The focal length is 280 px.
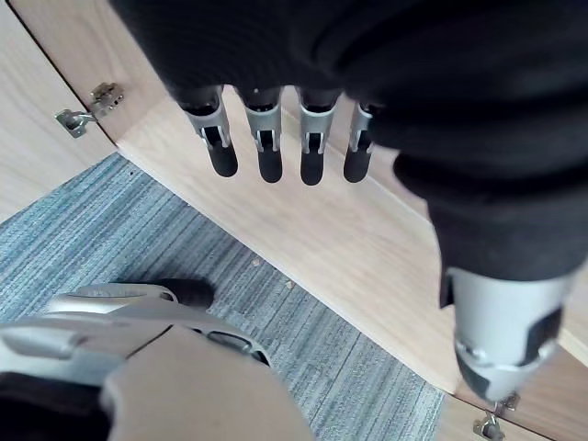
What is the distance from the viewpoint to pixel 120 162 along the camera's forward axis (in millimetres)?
569

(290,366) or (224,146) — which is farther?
(290,366)

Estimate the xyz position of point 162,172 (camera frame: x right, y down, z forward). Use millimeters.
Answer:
(-267, -108, 531)

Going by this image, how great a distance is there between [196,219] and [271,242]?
0.565ft

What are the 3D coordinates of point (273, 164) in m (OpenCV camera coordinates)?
(-0.017, -0.038, 0.166)

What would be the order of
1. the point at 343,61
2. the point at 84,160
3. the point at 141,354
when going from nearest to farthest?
the point at 343,61 < the point at 141,354 < the point at 84,160

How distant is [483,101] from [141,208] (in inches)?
24.73

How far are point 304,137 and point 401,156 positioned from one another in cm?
9.5

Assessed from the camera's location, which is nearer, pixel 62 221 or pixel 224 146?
pixel 224 146

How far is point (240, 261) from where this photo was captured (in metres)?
0.585

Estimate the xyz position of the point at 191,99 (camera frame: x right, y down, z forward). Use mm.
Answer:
(-36, -41, 90)

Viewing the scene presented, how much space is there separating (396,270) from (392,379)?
0.241 metres

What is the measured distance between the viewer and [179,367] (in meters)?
0.115

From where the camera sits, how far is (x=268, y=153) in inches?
6.19

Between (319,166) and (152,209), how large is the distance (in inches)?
20.17

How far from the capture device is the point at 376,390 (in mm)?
594

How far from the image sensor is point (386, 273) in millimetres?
583

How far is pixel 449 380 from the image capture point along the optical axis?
570mm

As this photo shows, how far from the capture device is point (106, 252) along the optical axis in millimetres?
531

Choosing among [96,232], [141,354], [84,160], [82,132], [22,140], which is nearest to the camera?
[141,354]

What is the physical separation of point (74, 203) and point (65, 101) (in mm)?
230

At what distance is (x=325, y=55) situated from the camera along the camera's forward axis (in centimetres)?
4.9
